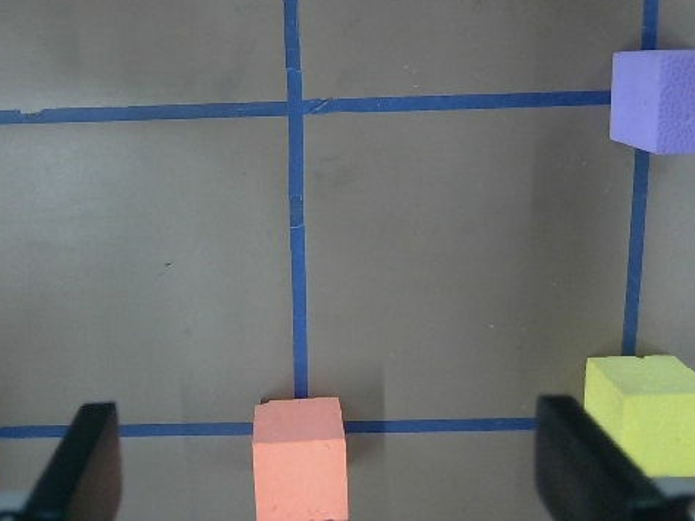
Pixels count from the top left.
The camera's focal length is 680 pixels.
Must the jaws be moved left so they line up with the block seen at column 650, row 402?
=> nope
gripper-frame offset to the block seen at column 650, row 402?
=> right by 22.8 cm, down by 12.2 cm, forward by 26.5 cm
